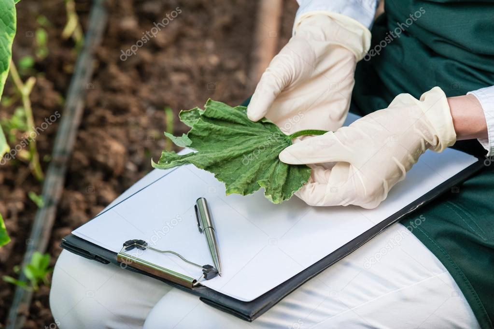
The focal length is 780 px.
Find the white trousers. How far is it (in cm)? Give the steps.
Position in the image: (317, 304)
Edge pixels: (49, 301), (458, 292)
Apparent span = √((458 - 49)² + (301 - 292)²) = 409 px
Physical span ≈ 35.6 cm
Distance = focal length × physical span / apparent span = 780 × 35.6 / 409 = 67.9 cm
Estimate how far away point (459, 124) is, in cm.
69.8
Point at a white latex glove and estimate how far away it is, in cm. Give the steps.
Position in the image: (373, 150)
Edge pixels: (297, 192), (448, 112)
Apparent span = √((448 - 297)² + (192 - 112)²) = 171 px
Physical span ≈ 15.3 cm
Distance = focal length × physical span / apparent span = 780 × 15.3 / 171 = 69.8 cm
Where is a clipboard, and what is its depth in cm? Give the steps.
Position in the image: (286, 284)
Edge pixels: (61, 246), (481, 166)
Apparent span = √((481 - 61)² + (246 - 166)²) = 428 px
Physical span ≈ 36.0 cm
Distance = focal length × physical span / apparent span = 780 × 36.0 / 428 = 65.6 cm
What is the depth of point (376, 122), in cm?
70.1
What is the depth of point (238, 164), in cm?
69.2
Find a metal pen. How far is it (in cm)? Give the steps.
Position in the image: (208, 230)
Edge pixels: (198, 198), (220, 276)
Apparent span = √((220 - 198)² + (276 - 198)²) = 81 px
Physical span ≈ 7.1 cm
Distance = focal length × physical span / apparent span = 780 × 7.1 / 81 = 68.4 cm
